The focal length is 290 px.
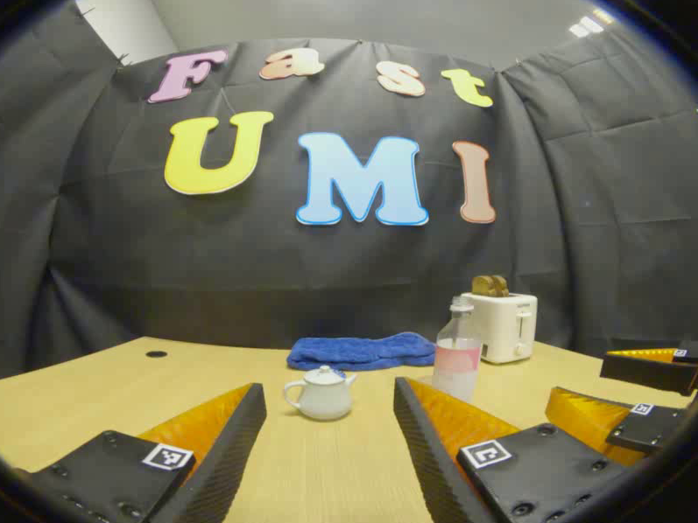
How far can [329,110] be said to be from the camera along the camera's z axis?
808 millimetres

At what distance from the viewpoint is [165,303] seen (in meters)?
0.691

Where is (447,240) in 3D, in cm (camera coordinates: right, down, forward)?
(30.1, -7.1, 81.9)

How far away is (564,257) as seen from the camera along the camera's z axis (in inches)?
33.08

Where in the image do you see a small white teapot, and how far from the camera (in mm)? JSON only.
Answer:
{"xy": [320, 393], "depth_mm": 362}

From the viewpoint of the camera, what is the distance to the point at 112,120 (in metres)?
0.679

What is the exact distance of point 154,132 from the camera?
27.93 inches

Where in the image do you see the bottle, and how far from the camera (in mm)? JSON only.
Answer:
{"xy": [458, 353], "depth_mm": 329}

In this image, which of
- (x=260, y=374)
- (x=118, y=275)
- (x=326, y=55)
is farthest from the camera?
(x=326, y=55)

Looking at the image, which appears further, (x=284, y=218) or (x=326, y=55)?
(x=326, y=55)

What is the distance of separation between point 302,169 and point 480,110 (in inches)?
30.52

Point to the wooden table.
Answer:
(310,500)

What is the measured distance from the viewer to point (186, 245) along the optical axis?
2.309ft

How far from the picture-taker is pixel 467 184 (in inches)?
33.08

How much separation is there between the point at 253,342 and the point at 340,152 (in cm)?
68.7

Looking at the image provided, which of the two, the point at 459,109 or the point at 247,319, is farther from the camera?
the point at 459,109

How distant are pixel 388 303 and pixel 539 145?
3.147 ft

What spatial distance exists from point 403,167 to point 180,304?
0.816 meters

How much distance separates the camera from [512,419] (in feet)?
1.015

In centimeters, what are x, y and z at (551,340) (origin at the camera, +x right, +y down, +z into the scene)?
(76.6, 33.0, 80.9)
